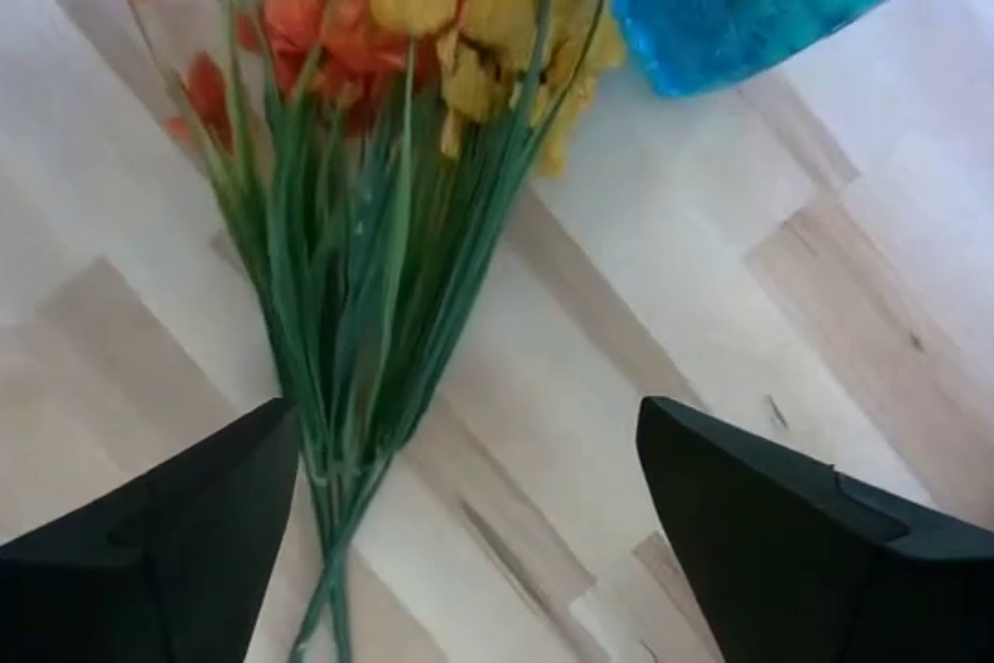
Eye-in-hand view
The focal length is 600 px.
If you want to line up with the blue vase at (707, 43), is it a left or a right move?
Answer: right
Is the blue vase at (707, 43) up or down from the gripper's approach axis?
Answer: up
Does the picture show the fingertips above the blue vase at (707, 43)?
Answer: no
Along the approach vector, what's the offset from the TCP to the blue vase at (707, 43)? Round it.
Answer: approximately 9 cm
